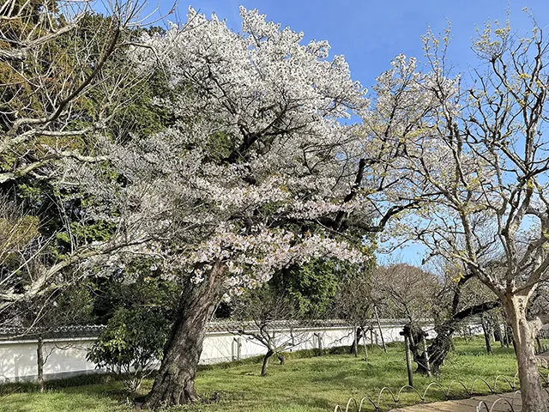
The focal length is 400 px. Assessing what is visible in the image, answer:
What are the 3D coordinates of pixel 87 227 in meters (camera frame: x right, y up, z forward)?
(-6.06, -0.68, 13.09)

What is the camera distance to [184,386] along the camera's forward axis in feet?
22.9

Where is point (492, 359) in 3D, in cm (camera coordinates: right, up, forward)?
(730, -512, 1347)

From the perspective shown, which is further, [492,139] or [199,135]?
[199,135]

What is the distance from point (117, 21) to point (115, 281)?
1210 centimetres

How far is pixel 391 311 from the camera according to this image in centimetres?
1462

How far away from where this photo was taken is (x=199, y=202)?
27.8 ft

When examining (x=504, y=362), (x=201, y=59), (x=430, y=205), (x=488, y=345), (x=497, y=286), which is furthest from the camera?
(x=488, y=345)

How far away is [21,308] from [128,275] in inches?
120

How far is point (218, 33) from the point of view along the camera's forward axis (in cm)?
840

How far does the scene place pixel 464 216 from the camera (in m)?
5.72

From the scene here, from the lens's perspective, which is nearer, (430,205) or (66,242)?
(430,205)

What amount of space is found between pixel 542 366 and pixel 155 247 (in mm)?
11488

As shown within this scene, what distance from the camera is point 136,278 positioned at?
1282cm

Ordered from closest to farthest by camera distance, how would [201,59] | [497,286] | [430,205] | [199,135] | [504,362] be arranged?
1. [497,286]
2. [430,205]
3. [201,59]
4. [199,135]
5. [504,362]

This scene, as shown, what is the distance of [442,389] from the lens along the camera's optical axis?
7.79 metres

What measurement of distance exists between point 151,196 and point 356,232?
7.34 metres

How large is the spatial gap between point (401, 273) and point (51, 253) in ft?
52.1

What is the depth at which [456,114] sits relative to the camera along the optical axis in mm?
6535

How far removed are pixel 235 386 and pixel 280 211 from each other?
13.4ft

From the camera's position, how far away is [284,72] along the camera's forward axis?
7914 millimetres

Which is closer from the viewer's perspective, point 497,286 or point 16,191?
point 497,286

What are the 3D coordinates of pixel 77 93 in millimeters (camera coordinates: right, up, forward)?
(-1402, 803, 2867)
